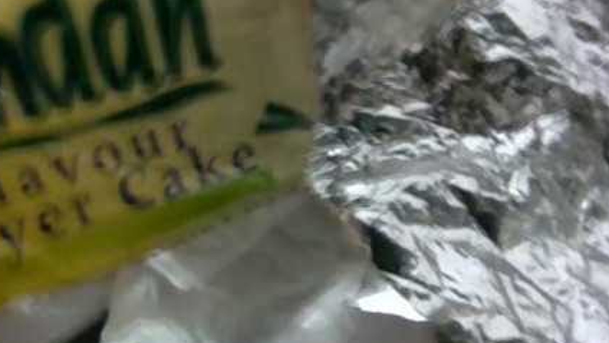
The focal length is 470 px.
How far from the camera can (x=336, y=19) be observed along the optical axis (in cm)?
7.5

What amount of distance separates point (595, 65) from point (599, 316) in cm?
4.9

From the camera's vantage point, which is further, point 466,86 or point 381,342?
point 381,342

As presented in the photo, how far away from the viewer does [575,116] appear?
88mm

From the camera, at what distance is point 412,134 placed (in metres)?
0.08

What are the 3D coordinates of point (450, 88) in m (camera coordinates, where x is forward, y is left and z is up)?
(0.081, -0.025, 0.014)

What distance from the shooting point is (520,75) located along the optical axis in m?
0.08

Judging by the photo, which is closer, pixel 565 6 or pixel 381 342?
pixel 565 6

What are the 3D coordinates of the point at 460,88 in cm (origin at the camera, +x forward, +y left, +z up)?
(8.2, -2.7, 1.4)

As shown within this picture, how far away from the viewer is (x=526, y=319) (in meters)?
0.09

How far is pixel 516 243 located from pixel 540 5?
42mm

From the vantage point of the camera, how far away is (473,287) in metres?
0.09

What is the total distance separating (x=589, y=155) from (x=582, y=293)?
0.088 feet

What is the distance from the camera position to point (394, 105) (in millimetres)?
81

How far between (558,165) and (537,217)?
11 millimetres

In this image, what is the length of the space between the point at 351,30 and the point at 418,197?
0.108ft

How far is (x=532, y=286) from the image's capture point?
3.58 inches

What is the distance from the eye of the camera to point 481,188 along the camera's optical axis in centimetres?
8.6

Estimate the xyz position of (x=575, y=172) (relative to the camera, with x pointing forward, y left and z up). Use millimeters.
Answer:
(90, -51, 0)
